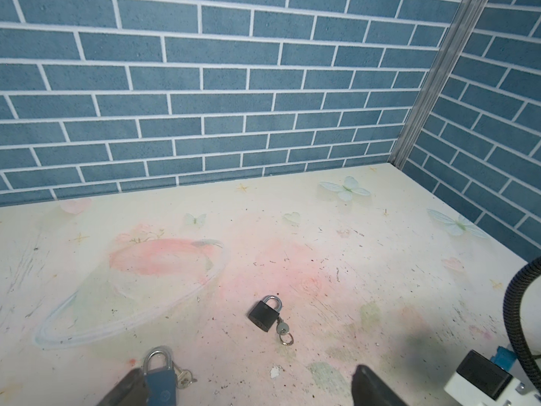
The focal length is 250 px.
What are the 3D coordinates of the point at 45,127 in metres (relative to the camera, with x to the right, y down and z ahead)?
(-0.399, -0.124, 0.427)

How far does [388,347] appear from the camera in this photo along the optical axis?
336mm

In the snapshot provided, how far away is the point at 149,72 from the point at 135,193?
215 mm

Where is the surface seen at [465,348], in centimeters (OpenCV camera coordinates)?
(26.4, 18.7, 35.3)

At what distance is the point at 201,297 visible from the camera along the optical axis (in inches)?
13.67

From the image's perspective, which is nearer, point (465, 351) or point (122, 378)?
point (122, 378)

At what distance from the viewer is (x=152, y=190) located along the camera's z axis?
1.727ft

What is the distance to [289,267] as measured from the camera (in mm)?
417

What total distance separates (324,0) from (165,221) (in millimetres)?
477

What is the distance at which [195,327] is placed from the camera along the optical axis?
1.025ft

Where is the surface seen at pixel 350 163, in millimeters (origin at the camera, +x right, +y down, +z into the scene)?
(228, -99, 776)

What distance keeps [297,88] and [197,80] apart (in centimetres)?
21.7

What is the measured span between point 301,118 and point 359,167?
0.724 feet

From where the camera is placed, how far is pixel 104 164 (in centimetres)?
50.0

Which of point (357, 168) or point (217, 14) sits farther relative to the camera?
point (357, 168)

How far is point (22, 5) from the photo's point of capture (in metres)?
0.349

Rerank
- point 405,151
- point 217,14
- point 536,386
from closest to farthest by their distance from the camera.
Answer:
point 536,386 < point 217,14 < point 405,151

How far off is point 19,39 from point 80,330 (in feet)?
1.318

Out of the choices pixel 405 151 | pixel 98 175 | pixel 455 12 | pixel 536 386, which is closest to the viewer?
pixel 536 386

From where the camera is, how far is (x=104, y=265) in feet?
1.192

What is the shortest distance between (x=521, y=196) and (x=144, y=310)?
29.32 inches

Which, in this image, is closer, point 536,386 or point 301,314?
point 536,386

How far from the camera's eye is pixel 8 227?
1.290 ft
